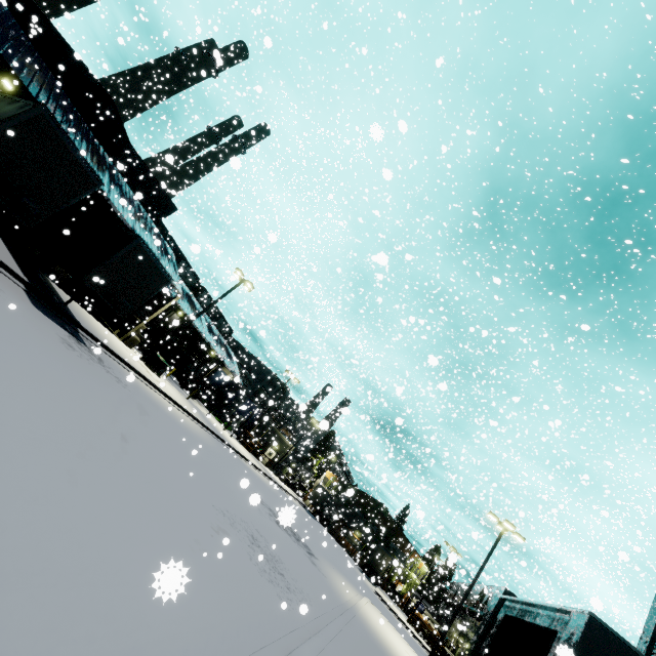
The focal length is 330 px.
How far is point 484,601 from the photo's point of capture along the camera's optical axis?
45.6m

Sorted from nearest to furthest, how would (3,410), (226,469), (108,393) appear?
(3,410) → (108,393) → (226,469)

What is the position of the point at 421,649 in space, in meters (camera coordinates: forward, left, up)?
(31.44, -8.99, -30.80)

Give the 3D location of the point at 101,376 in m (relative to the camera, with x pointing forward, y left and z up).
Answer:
(12.34, 8.51, -1.83)

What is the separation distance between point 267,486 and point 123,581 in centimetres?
2885

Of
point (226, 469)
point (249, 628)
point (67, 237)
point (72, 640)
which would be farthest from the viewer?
point (226, 469)

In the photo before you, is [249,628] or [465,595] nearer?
[249,628]

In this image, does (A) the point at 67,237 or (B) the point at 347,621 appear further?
(A) the point at 67,237

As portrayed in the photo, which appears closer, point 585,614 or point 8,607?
point 8,607

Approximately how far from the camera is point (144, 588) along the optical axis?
189 inches

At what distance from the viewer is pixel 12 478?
4359mm

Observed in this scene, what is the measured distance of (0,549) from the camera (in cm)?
341

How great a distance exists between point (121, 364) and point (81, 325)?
2.93 metres

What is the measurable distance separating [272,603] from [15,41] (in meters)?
27.7

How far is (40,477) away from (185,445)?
1086 cm

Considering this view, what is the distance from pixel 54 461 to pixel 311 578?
1381 centimetres

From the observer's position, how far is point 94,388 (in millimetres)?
10406

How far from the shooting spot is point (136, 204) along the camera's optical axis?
26.1 m

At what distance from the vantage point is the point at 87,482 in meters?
5.81

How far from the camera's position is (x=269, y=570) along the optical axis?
1066 cm

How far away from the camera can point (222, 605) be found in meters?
6.35

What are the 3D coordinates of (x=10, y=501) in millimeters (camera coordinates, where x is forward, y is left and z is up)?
(4020, 3888, -2129)

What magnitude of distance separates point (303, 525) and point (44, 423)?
30.1 metres
